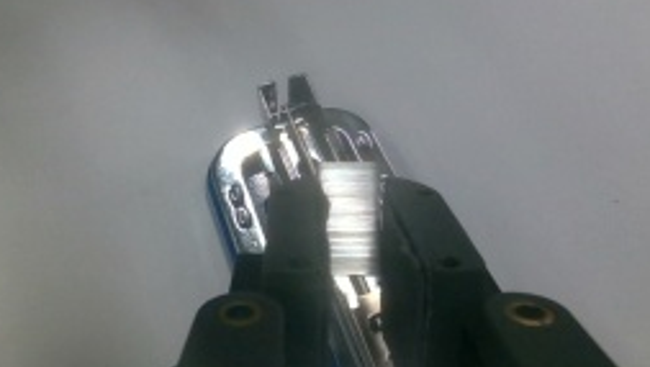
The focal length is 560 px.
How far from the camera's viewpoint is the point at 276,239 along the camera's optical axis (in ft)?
0.264

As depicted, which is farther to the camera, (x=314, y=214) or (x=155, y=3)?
(x=155, y=3)

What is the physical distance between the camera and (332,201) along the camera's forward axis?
9.3 cm

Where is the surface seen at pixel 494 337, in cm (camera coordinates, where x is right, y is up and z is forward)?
(2.0, -1.8, 6.5)

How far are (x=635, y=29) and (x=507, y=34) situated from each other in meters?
0.051

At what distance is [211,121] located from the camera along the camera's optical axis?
0.198 metres

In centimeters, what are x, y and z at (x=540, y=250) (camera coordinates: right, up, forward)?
(6.7, -2.1, 17.6)

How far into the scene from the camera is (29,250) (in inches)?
6.77

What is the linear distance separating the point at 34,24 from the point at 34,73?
2.7 centimetres

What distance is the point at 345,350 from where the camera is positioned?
120 millimetres

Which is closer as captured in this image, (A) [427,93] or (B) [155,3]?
(A) [427,93]

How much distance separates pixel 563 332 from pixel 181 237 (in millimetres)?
132

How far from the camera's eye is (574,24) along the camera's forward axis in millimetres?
225

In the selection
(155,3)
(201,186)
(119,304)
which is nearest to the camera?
(119,304)

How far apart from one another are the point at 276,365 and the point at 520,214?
5.53 inches

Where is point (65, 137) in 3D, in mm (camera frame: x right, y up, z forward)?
(-92, 16, 194)

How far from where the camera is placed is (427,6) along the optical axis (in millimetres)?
230

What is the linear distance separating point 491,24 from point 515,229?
0.296 ft

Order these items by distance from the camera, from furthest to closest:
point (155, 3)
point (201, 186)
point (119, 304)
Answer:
point (155, 3), point (201, 186), point (119, 304)

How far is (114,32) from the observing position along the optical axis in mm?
220

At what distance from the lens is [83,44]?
217 mm

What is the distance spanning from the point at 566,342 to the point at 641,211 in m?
0.141

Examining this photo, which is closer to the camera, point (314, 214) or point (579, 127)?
point (314, 214)
